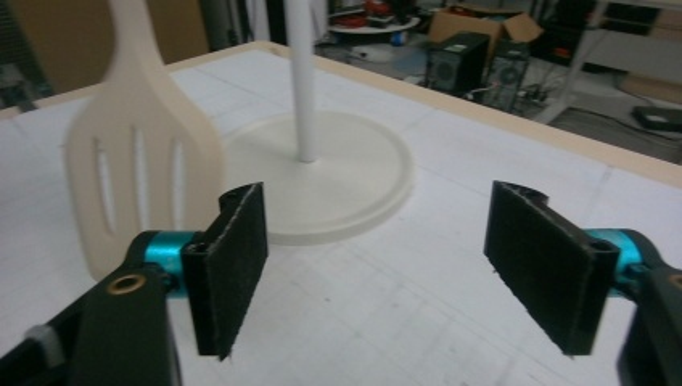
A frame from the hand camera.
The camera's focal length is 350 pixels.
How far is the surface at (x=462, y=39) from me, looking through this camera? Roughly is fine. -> 174 cm
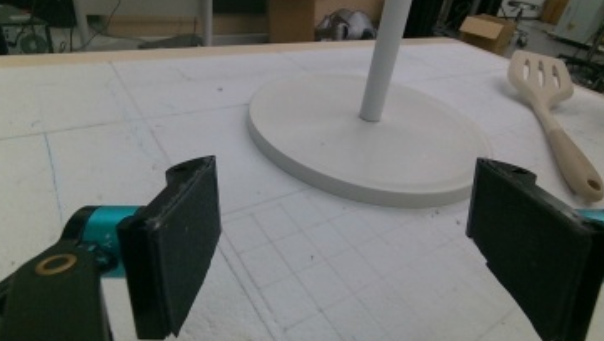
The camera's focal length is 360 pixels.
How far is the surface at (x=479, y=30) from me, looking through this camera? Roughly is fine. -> 268 cm
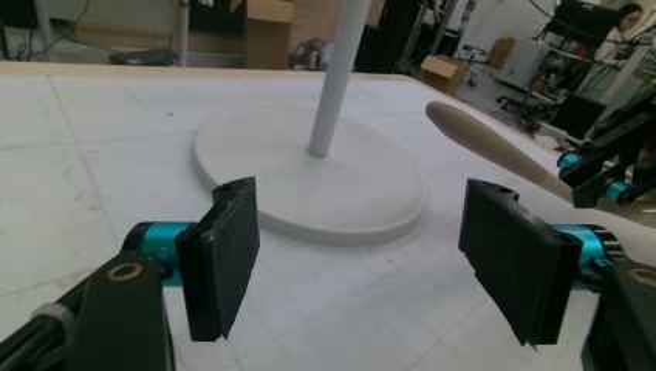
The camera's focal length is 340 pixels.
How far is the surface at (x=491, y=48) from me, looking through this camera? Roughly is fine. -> 417 cm
